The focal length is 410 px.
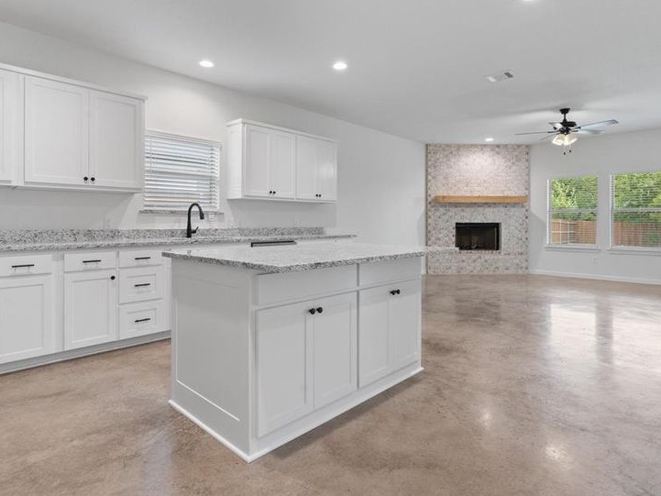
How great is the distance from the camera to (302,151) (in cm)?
550

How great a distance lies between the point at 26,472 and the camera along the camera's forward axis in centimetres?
178

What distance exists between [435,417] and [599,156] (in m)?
7.63

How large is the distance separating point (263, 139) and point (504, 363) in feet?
11.9

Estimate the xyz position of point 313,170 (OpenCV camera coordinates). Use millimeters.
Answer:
(-245, -1083, 5649)

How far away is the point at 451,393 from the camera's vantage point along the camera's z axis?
263 centimetres

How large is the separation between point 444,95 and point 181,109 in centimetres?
330

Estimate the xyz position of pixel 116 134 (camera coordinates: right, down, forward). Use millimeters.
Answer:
(-1956, -1040, 3709)

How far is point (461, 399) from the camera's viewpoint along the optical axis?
8.36 feet

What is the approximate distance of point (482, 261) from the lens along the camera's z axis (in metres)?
8.62

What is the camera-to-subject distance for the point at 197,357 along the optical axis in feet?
7.26

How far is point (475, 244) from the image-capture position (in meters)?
8.84

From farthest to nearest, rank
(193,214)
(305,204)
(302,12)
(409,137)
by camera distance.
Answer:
(409,137), (305,204), (193,214), (302,12)

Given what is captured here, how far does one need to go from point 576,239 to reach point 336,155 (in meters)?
5.35

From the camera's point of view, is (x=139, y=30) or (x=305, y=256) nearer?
(x=305, y=256)

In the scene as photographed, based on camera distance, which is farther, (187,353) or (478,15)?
(478,15)

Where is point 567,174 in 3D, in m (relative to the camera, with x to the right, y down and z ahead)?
(4.76, -1.47, 8.20)

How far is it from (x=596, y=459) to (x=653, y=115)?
6.46m

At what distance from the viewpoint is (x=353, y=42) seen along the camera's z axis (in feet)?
12.3

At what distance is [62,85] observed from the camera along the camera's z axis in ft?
11.1

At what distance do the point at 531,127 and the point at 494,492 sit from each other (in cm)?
691

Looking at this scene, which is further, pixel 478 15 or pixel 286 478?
pixel 478 15

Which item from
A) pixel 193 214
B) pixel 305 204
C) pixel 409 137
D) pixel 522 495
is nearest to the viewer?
pixel 522 495
